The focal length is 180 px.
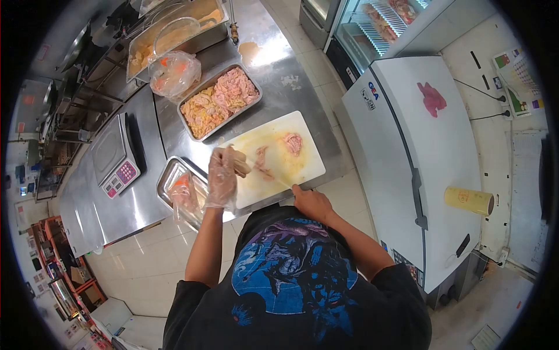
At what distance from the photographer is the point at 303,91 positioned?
618 mm

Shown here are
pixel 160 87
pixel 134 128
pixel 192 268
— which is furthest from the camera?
pixel 134 128

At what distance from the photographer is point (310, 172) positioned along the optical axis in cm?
62.1

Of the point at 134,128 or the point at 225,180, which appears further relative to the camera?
the point at 134,128

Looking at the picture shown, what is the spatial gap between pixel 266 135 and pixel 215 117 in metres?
0.202

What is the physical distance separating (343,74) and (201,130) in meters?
1.281

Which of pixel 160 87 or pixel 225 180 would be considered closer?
pixel 225 180

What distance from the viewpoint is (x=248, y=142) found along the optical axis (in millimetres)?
625

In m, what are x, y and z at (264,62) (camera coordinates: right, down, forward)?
(-0.154, -1.170, 1.500)

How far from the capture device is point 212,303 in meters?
0.223

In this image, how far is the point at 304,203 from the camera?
53.3 centimetres

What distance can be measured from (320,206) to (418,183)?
1.871ft

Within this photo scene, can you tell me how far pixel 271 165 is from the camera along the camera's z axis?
2.051 ft

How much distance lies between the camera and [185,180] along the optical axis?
0.613 metres

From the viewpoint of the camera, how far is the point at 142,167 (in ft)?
2.184

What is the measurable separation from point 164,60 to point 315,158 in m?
0.718

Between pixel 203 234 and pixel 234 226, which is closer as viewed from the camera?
pixel 203 234

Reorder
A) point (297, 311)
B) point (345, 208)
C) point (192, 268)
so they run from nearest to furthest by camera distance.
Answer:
point (297, 311) < point (192, 268) < point (345, 208)

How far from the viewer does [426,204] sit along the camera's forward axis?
0.653 meters

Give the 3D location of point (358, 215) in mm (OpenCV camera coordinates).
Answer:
(722, 323, 1512)

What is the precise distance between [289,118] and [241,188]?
12.24 inches

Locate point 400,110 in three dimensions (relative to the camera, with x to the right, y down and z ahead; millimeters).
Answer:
(540, -312, 625)

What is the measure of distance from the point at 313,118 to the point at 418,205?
667 millimetres
